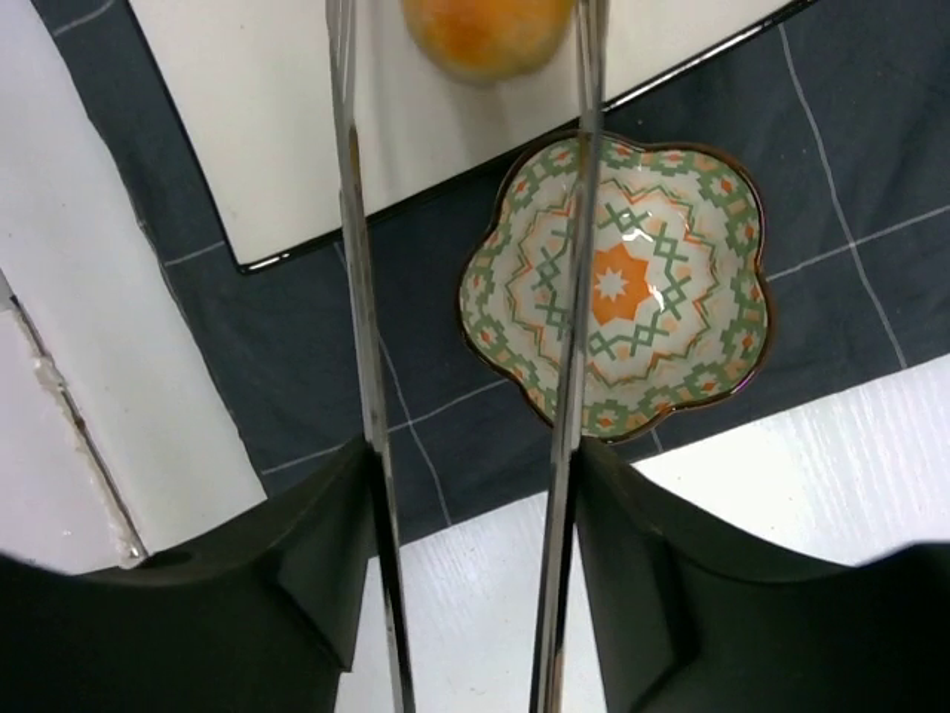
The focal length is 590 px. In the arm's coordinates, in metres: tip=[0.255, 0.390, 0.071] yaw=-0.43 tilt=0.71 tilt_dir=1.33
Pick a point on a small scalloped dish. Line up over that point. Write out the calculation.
Small scalloped dish: at (680, 323)
Spot straight below the gripper: (511, 384)
Error right in the image ≈ 0.061 m
Error up in the image ≈ 0.026 m
Image right, in the arm's axes = (cos(yaw), sin(yaw)) = (cos(-0.43), sin(-0.43)) = (0.909, -0.417)
Image up, in the arm's axes = (-sin(yaw), cos(yaw)) = (0.417, 0.909)
Move = error right × image right + error up × image up = 0.061 × (0.909, -0.417) + 0.026 × (0.417, 0.909) = (0.066, -0.002) m
Goal = tip + move = (0.255, 0.390) + (0.066, -0.002) = (0.321, 0.388) m
Length of the move = √(0.066² + (-0.002)²) = 0.066 m
Lined up already (within 0.02 m)? 0.066 ≥ 0.02, so no
